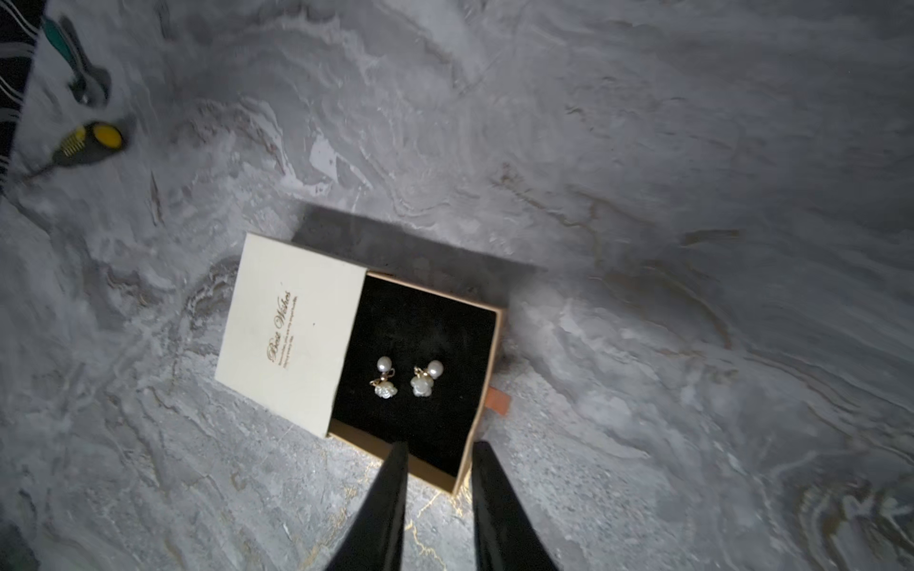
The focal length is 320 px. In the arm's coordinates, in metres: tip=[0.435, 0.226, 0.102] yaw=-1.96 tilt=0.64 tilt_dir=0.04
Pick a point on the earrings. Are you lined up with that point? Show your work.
Earrings: pixel (422, 382)
Where the gripper would land, going straight down: (485, 403)
Offset right in the image: about -0.033 m
Offset up in the image: about 0.008 m
Image right, in the arm's axes = (cos(yaw), sin(yaw)) = (cos(-1.96), sin(-1.96)) = (-0.379, -0.925)
Image up, in the arm's axes = (-sin(yaw), cos(yaw)) = (0.925, -0.379)
Move = offset right * image right + offset up * image up = -0.033 * (-0.379, -0.925) + 0.008 * (0.925, -0.379) = (0.020, 0.027) m
Goal = tip + move = (0.435, 0.226) + (0.020, 0.027) = (0.455, 0.253) m
Distance to move = sqrt(0.020^2 + 0.027^2) = 0.034 m
Lined up (within 0.02 m)? 0.034 >= 0.02, so no
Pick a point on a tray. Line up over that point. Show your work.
Tray: pixel (486, 355)
Where the gripper would land, going straight down: (485, 403)
Offset right in the image: about 0.000 m
Offset up in the image: about 0.023 m
Image right, in the arm's axes = (cos(yaw), sin(yaw)) = (cos(-1.96), sin(-1.96)) = (-0.379, -0.925)
Image up, in the arm's axes = (-sin(yaw), cos(yaw)) = (0.925, -0.379)
Move = offset right * image right + offset up * image up = 0.000 * (-0.379, -0.925) + 0.023 * (0.925, -0.379) = (0.021, -0.009) m
Goal = tip + move = (0.435, 0.226) + (0.021, -0.009) = (0.456, 0.217) m
Distance to move = sqrt(0.021^2 + (-0.009)^2) = 0.023 m
Lined up already (within 0.02 m)? 0.023 >= 0.02, so no
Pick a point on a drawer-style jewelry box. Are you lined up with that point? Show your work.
Drawer-style jewelry box: pixel (294, 321)
Where the gripper would land, going straight down: (485, 403)
Offset right in the image: about -0.107 m
Offset up in the image: about 0.038 m
Image right, in the arm's axes = (cos(yaw), sin(yaw)) = (cos(-1.96), sin(-1.96)) = (-0.379, -0.925)
Image up, in the arm's axes = (-sin(yaw), cos(yaw)) = (0.925, -0.379)
Move = offset right * image right + offset up * image up = -0.107 * (-0.379, -0.925) + 0.038 * (0.925, -0.379) = (0.076, 0.085) m
Goal = tip + move = (0.435, 0.226) + (0.076, 0.085) = (0.511, 0.311) m
Distance to move = sqrt(0.076^2 + 0.085^2) = 0.114 m
Lined up (within 0.02 m)? 0.114 >= 0.02, so no
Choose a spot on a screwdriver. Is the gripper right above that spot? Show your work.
Screwdriver: pixel (92, 143)
Where the gripper would land, going straight down: (485, 403)
Offset right in the image: about -0.353 m
Offset up in the image: about 0.183 m
Image right, in the arm's axes = (cos(yaw), sin(yaw)) = (cos(-1.96), sin(-1.96)) = (-0.379, -0.925)
Image up, in the arm's axes = (-sin(yaw), cos(yaw)) = (0.925, -0.379)
Move = offset right * image right + offset up * image up = -0.353 * (-0.379, -0.925) + 0.183 * (0.925, -0.379) = (0.303, 0.257) m
Goal = tip + move = (0.435, 0.226) + (0.303, 0.257) = (0.738, 0.483) m
Distance to move = sqrt(0.303^2 + 0.257^2) = 0.397 m
Lined up (within 0.02 m)? 0.397 >= 0.02, so no
